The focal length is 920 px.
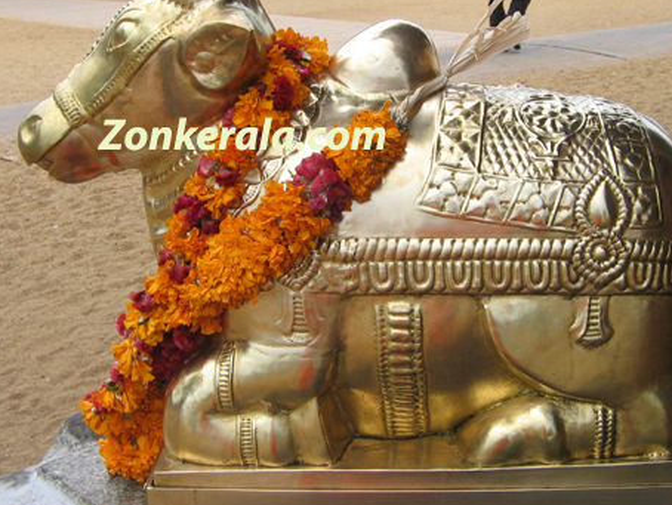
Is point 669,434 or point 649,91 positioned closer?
point 669,434

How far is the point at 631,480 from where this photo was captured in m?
1.75

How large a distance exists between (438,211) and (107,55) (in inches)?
28.0

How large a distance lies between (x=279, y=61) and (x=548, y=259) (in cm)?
65

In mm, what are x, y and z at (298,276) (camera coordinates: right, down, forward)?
(-71, 45, 1727)

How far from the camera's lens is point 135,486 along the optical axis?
2.06m

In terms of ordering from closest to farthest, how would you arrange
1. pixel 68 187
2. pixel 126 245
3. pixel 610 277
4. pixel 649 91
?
1. pixel 610 277
2. pixel 126 245
3. pixel 68 187
4. pixel 649 91

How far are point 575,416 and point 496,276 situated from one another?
33 cm

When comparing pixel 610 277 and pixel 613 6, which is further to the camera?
pixel 613 6

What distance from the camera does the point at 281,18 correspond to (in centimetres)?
1071

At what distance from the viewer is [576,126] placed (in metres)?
1.77

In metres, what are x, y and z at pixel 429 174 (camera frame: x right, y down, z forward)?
(0.18, -0.15, 1.73)

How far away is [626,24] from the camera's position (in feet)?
34.7

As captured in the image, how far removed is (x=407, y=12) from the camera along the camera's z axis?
1161 cm

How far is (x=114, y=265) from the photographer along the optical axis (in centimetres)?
457

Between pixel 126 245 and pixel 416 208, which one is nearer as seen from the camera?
pixel 416 208

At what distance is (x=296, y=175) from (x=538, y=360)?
57cm

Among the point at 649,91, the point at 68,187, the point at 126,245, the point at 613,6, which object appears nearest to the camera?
the point at 126,245

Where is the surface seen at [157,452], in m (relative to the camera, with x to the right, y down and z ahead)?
(-0.39, 0.44, 2.03)

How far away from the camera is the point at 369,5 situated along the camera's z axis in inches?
481

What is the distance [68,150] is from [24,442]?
65.6 inches

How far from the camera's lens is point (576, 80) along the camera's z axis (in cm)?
755

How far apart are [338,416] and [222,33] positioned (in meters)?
0.78
